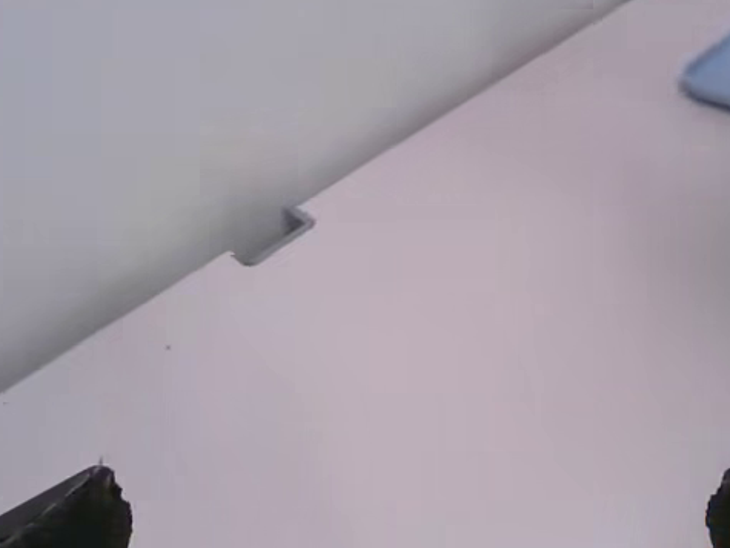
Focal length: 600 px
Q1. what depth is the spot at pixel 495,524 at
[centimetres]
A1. In this image, the depth of the spot at pixel 495,524 is roughly 28.5cm.

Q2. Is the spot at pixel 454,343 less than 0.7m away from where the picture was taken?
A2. yes

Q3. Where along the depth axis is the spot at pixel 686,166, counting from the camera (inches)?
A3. In this image, the depth of the spot at pixel 686,166 is roughly 17.8in.

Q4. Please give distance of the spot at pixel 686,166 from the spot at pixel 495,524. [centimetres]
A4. The distance separating the spot at pixel 686,166 and the spot at pixel 495,524 is roughly 32.6cm.

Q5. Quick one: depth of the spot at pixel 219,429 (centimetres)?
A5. Looking through the camera, the spot at pixel 219,429 is about 35.2cm away.

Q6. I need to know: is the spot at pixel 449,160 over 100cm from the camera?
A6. no

